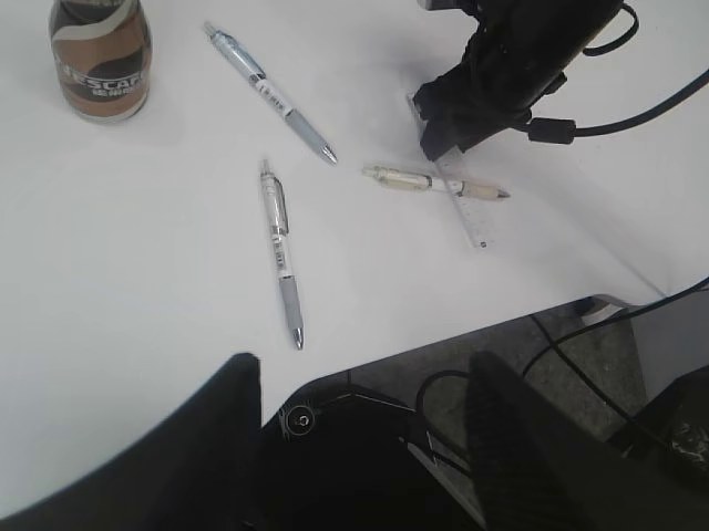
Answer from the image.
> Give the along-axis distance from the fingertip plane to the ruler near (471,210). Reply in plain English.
The approach-axis offset between the TCP and the ruler near (471,210) is 37.9 centimeters.
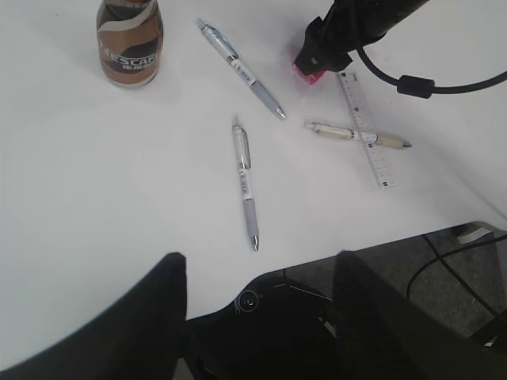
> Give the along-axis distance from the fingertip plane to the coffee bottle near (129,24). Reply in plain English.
The approach-axis offset between the TCP and the coffee bottle near (129,24) is 22.9 centimeters.
